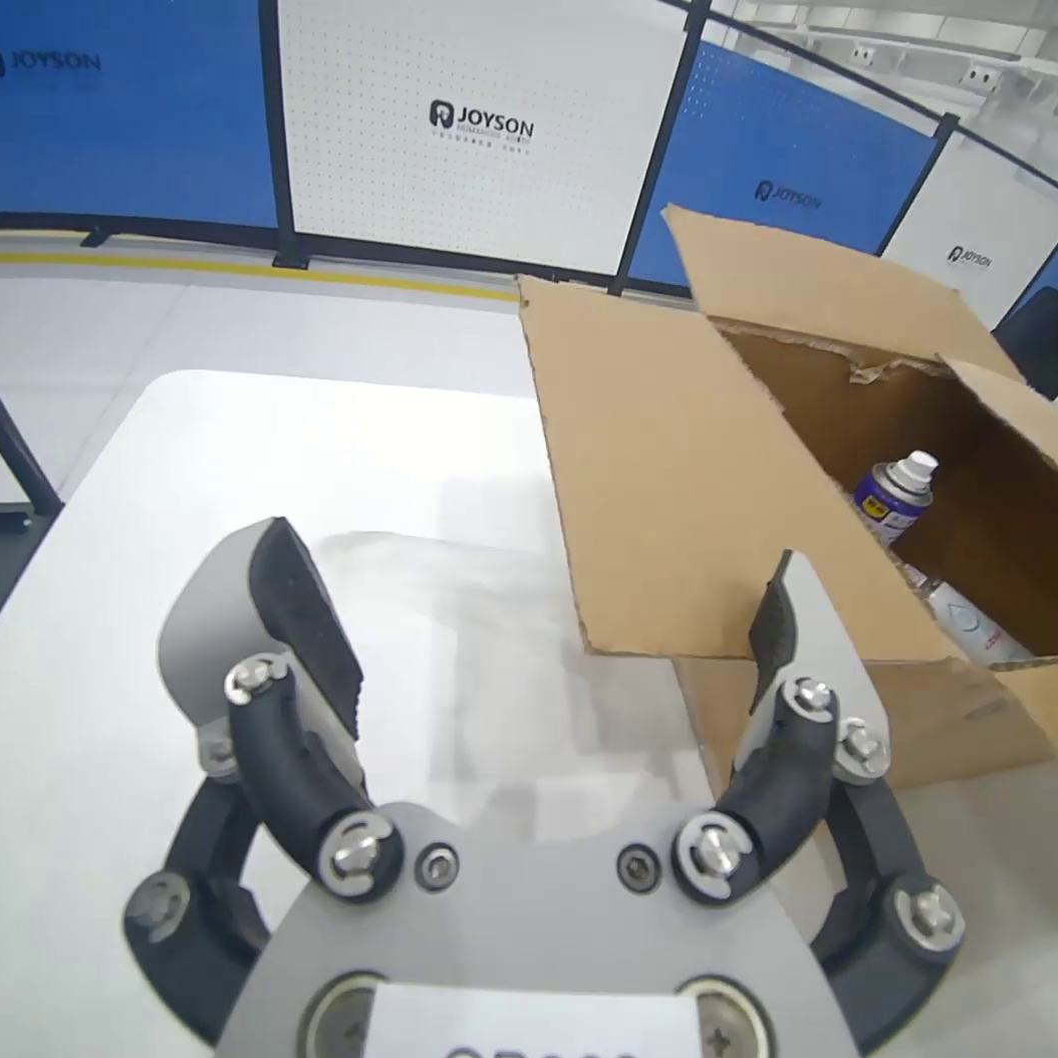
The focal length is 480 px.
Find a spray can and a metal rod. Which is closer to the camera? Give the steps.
Spray can: pixel (895, 495), depth ≈ 31.3 cm
Metal rod: pixel (645, 189), depth ≈ 214.9 cm
Compare the depths: 31.3 < 214.9
Answer: spray can
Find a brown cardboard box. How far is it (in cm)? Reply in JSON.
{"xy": [713, 440], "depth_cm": 18.4}
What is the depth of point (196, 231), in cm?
181.0
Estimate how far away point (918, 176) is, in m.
2.382
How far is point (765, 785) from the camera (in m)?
0.068
